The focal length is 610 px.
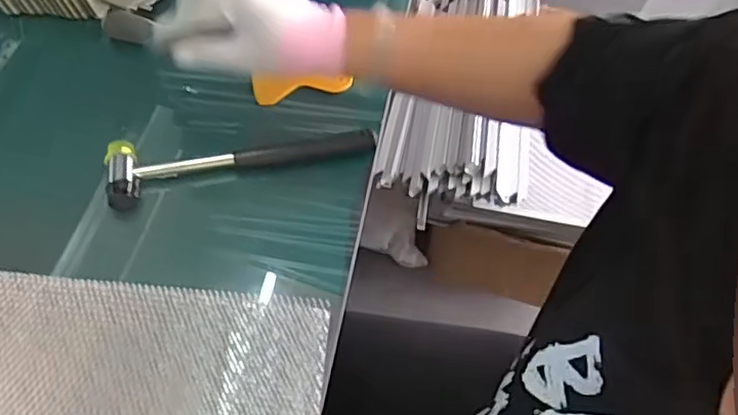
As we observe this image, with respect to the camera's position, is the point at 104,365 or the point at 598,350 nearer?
the point at 598,350

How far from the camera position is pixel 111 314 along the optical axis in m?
0.472

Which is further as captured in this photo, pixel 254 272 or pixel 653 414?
pixel 254 272

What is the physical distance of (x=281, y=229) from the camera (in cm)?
113.6

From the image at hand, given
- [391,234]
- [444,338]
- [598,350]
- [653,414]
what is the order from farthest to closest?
[391,234] > [444,338] > [653,414] > [598,350]

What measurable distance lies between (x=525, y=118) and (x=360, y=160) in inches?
6.15

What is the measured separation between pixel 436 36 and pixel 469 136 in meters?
0.265

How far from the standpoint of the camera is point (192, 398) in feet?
1.477

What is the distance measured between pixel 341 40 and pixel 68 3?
1.081 ft

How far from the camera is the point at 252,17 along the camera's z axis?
0.476 meters

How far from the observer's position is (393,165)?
2.492 ft

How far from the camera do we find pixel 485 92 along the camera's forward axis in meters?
0.518

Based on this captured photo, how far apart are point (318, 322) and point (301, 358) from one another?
29 mm

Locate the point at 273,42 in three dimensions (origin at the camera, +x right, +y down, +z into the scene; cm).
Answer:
(-7.9, -13.7, 49.0)

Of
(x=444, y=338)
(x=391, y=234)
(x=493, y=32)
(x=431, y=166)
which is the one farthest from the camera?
(x=391, y=234)

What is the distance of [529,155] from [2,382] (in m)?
0.591

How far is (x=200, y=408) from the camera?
17.61 inches

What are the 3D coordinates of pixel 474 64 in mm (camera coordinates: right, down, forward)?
(87, -121, 506)

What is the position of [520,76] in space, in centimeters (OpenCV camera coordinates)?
(12.5, -10.9, 50.4)

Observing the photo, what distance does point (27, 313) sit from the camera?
47.0 cm

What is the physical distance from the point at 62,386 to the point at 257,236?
734 millimetres

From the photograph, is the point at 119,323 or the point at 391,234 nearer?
the point at 119,323

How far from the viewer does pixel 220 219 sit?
1126mm
